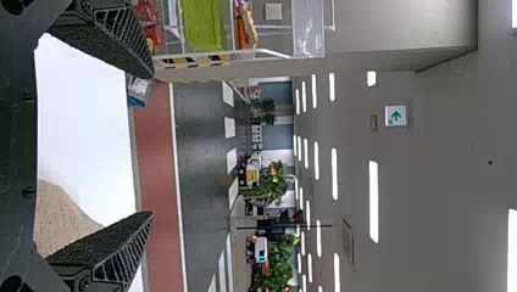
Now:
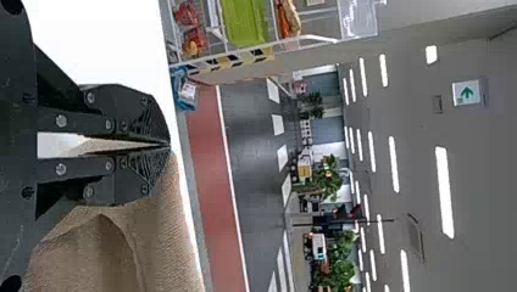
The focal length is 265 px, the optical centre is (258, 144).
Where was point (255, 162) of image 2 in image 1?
[204, 163]
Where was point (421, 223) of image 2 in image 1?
[353, 229]
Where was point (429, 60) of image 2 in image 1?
[369, 83]
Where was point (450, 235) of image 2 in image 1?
[376, 241]
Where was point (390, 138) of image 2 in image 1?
[333, 149]
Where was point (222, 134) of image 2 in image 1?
[172, 133]
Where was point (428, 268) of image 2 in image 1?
[356, 269]
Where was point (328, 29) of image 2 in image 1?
[282, 45]
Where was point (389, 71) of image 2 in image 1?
[336, 88]
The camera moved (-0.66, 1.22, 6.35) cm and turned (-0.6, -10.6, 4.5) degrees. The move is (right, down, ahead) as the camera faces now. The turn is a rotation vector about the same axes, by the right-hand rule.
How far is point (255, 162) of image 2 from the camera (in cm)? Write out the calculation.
In image 1: (204, 163)
Lens distortion: small
With the camera's turn undone = (204, 163) rotated by (0.6, 10.6, -4.5) degrees = (255, 162)
Disparity in x = 255 - 255 = 0 px, too small to triangulate
Depth by eye ≈ 446.0 cm
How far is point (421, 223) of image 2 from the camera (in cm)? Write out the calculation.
In image 1: (353, 229)
Lens distortion: small
With the camera's turn undone = (353, 229) rotated by (0.6, 10.6, -4.5) degrees = (420, 223)
Disparity in x = 420 - 421 = -1 px, too small to triangulate
Depth by eye ≈ 475.5 cm
